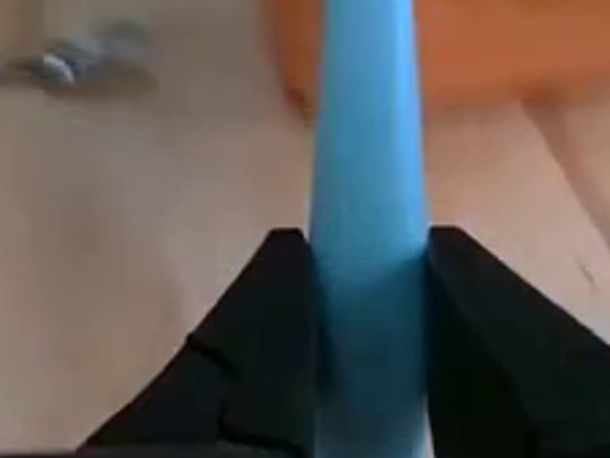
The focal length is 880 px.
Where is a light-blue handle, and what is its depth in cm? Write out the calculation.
Pixel: (372, 212)
Edge pixels: (315, 180), (421, 180)
Size in the image = 421 - 315 = 106 px
Actual size ≈ 1.2 cm
Depth = focal length * actual size / size in the image = 880 * 1.2 / 106 = 10.0 cm
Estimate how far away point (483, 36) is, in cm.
34.2
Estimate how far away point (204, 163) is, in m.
0.348
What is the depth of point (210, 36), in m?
0.421
